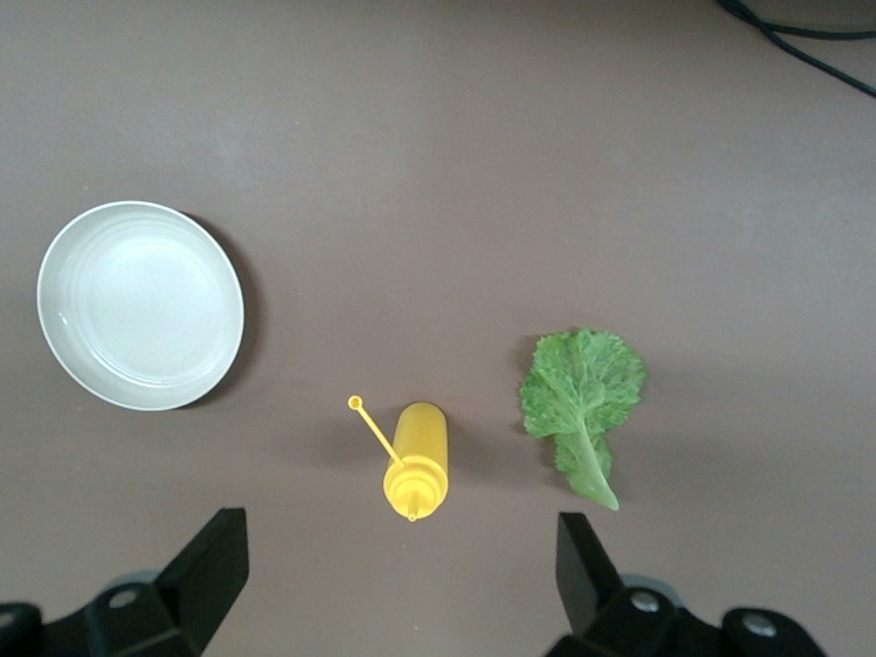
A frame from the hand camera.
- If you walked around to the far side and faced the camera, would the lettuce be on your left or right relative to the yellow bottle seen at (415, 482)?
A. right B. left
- B. left
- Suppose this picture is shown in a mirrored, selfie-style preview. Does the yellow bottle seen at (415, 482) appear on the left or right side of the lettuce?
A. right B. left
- A. right
